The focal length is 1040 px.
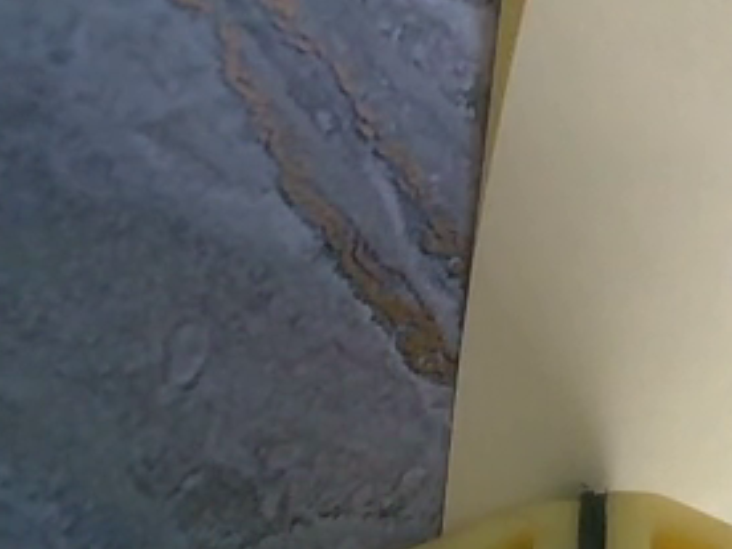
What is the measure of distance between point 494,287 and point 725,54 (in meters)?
0.029

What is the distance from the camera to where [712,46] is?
0.273 ft

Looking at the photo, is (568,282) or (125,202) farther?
(568,282)

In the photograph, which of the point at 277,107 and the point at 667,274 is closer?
the point at 277,107

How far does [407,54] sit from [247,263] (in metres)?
0.017

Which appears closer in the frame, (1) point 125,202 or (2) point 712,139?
(1) point 125,202

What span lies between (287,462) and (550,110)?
0.031 meters

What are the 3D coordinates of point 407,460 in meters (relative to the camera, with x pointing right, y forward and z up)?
(0.003, 0.081, -0.014)

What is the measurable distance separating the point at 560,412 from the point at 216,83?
4.2 centimetres

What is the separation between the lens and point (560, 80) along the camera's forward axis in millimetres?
76

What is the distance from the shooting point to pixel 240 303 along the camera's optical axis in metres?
0.069

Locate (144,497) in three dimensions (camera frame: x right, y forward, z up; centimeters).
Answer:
(-1.3, 7.0, -1.4)

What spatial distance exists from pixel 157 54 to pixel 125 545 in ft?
0.101

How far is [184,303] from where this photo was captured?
6.7 centimetres

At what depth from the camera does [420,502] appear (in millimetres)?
83

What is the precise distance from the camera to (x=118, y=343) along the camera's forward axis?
6.6 cm

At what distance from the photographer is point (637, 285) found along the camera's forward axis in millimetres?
88

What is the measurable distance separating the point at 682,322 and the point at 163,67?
0.054 meters

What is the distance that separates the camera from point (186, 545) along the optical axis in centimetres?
7.3

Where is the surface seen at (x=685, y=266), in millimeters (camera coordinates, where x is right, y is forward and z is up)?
(28, 91, 1)

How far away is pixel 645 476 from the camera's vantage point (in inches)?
3.83
